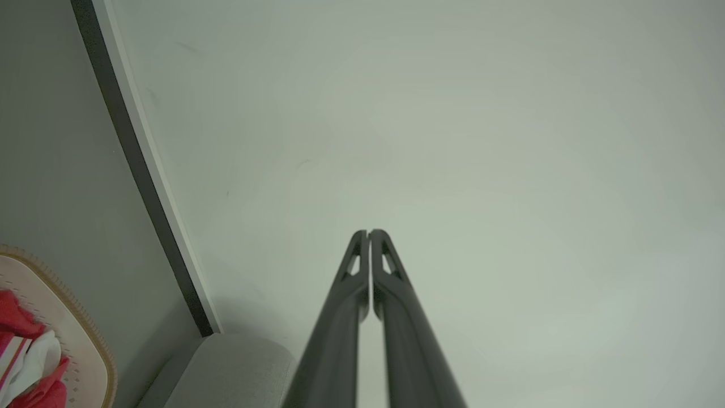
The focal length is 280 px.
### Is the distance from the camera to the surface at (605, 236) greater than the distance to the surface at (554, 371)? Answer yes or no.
no

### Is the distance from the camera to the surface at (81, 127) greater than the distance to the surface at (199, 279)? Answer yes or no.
no

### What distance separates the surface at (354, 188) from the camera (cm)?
59.9cm

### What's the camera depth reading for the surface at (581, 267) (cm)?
68.7cm

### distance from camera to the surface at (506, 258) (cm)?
68.2cm

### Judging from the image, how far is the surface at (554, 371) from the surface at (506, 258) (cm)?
55.3cm

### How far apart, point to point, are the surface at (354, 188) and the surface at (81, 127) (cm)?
51.0cm

